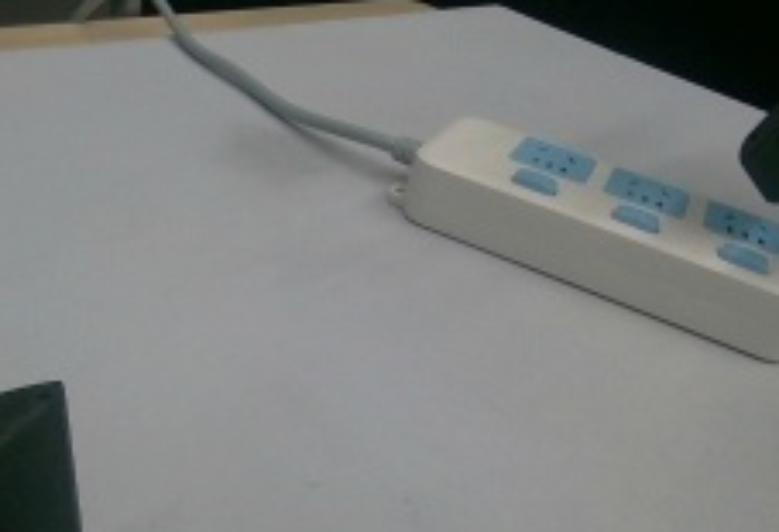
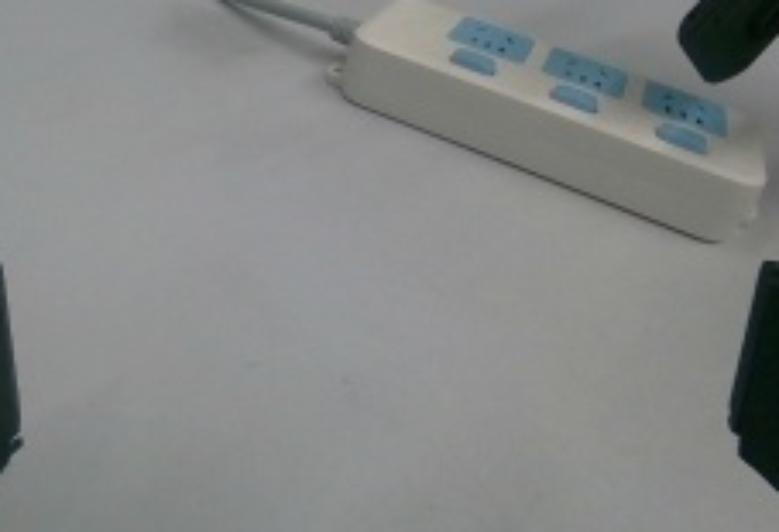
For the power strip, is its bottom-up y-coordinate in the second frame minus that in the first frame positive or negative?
Positive
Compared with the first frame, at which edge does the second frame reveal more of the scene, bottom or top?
Bottom
